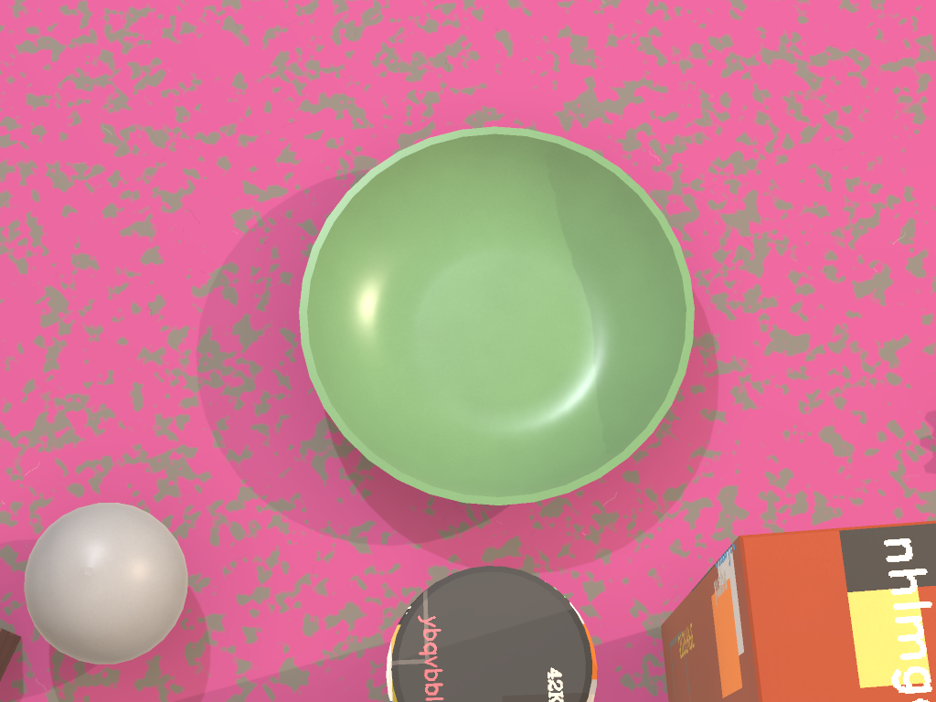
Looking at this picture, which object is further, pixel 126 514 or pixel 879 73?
pixel 879 73

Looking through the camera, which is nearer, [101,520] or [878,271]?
[101,520]

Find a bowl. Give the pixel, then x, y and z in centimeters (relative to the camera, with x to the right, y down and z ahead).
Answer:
[496, 315], at (1.1, -1.3, 66.0)

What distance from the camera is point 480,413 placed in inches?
25.59

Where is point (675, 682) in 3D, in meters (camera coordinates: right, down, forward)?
(0.072, 0.115, 0.597)

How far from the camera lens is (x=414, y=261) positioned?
2.183 ft

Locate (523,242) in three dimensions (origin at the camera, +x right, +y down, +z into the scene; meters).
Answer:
(0.021, -0.042, 0.668)

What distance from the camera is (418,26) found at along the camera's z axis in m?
0.697

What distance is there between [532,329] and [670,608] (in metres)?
0.117

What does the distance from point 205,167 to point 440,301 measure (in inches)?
4.30

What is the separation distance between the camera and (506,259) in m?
0.666

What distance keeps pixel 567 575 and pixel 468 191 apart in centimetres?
15.2

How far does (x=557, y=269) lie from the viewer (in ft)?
2.181

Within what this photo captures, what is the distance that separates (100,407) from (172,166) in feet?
0.330

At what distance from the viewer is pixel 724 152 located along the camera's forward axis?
2.236ft

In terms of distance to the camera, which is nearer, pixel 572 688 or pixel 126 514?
pixel 572 688

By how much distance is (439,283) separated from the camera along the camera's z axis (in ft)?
2.178

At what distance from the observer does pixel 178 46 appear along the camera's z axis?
2.283 ft
